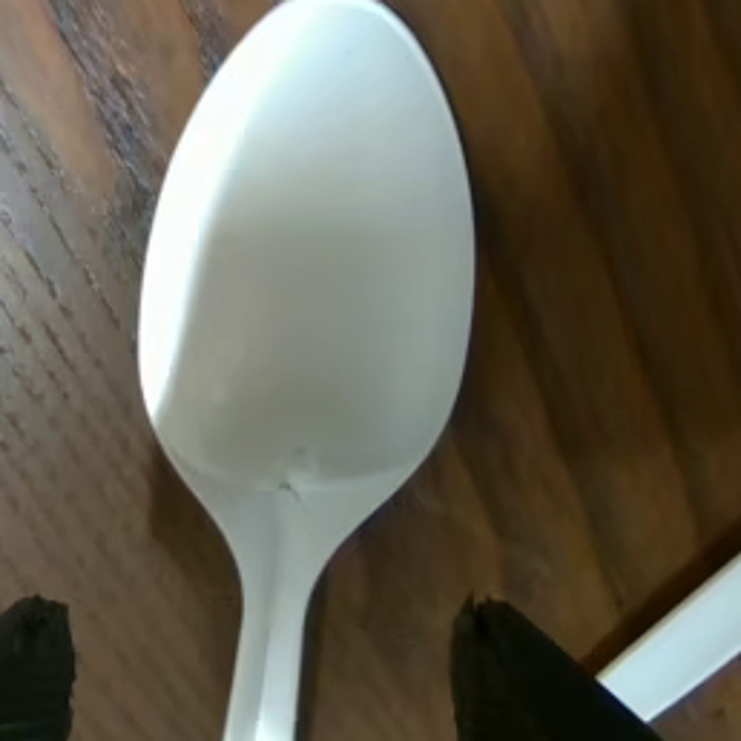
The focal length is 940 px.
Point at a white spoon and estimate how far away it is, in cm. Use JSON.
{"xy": [311, 236], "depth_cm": 10.7}
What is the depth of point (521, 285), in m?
0.11
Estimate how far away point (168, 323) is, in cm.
10.9
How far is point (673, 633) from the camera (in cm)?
12.5
